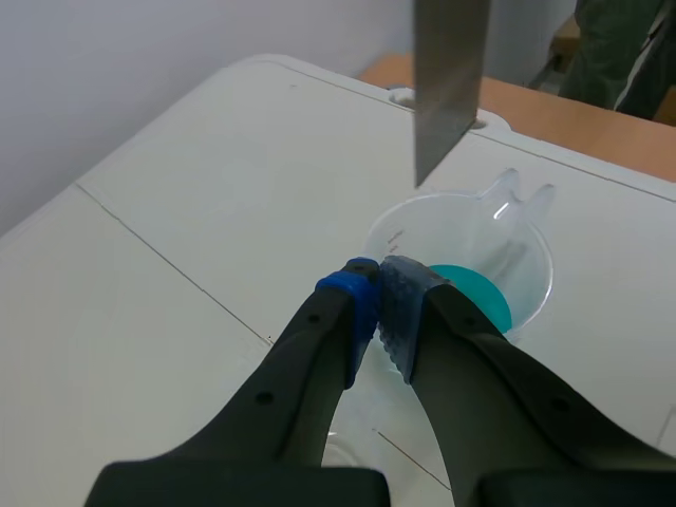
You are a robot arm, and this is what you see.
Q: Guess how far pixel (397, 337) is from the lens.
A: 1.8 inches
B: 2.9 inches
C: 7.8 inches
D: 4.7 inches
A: D
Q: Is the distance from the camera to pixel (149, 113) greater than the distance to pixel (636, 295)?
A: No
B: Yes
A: B
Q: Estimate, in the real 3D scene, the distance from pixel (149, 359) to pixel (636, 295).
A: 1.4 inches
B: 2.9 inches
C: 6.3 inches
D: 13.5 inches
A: D
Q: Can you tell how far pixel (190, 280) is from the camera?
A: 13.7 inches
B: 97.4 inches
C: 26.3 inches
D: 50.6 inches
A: A
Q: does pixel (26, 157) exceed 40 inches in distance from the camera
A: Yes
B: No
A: B
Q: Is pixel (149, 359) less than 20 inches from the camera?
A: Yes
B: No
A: A
